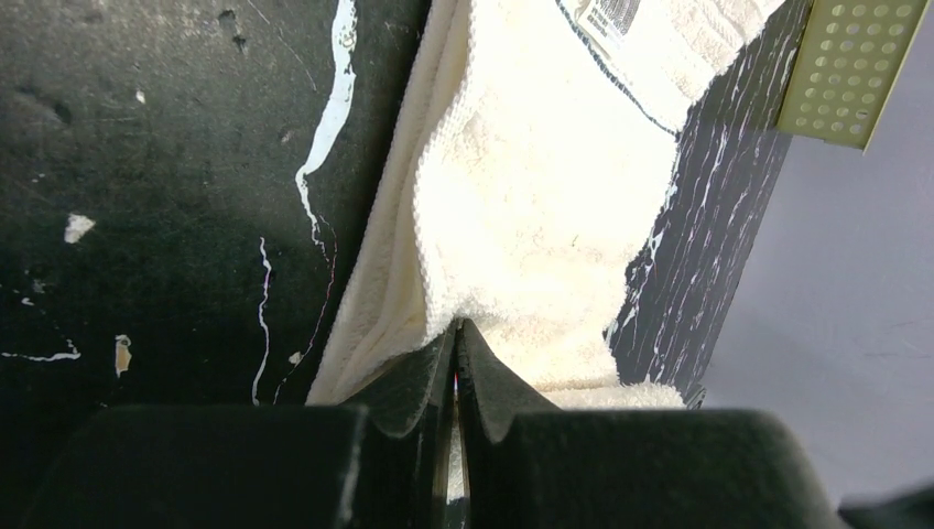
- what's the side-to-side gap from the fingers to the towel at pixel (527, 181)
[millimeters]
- Roughly 22 mm right for the towel at pixel (527, 181).
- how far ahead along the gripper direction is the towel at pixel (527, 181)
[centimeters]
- 3.0 cm more.
